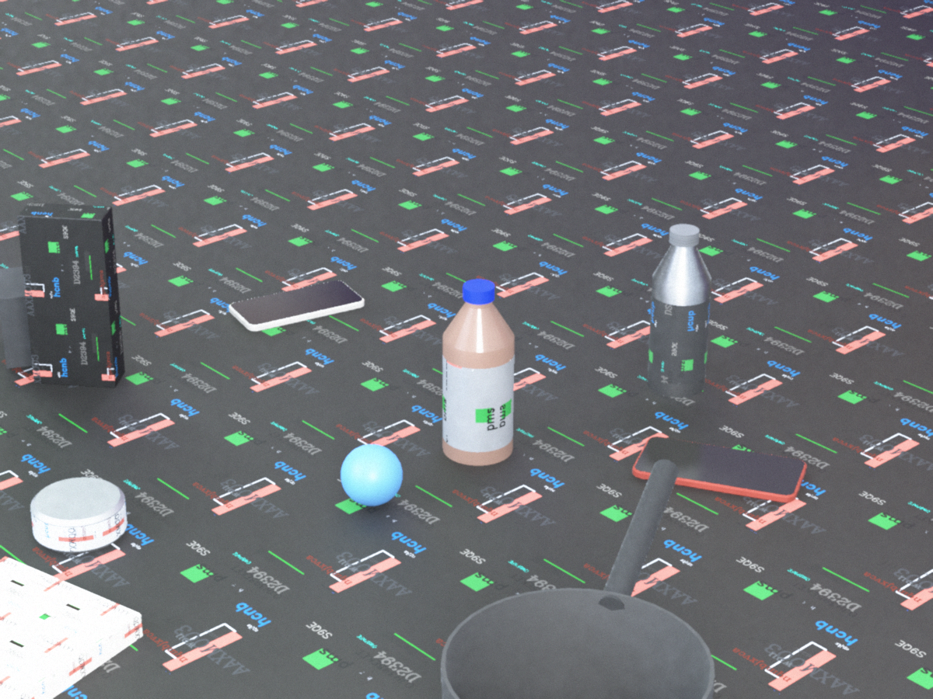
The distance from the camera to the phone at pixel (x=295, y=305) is 2.29 m.
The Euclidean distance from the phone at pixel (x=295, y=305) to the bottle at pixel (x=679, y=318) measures 0.47 m.
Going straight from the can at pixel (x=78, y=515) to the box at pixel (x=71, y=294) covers 0.33 m.
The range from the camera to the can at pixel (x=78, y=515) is 1.82 m.
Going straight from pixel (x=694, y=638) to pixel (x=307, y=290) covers 0.92 m.
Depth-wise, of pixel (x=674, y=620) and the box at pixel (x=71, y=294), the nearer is pixel (x=674, y=620).
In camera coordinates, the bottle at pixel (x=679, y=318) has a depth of 2.07 m.
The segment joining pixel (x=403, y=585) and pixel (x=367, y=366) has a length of 0.43 m.
